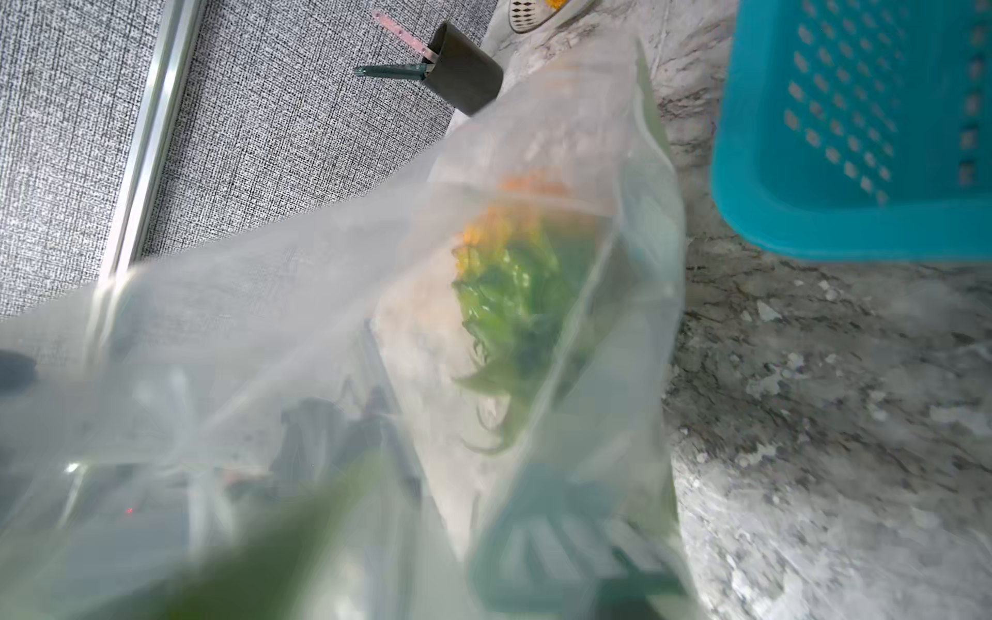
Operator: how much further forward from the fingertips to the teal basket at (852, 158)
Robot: Roughly 0.082 m.
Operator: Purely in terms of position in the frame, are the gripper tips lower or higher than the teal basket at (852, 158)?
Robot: Lower.
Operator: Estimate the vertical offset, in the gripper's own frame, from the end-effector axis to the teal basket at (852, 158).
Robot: 0.074 m up.
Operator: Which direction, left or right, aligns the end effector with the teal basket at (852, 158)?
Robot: Right.
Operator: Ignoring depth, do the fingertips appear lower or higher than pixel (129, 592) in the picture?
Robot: Higher.
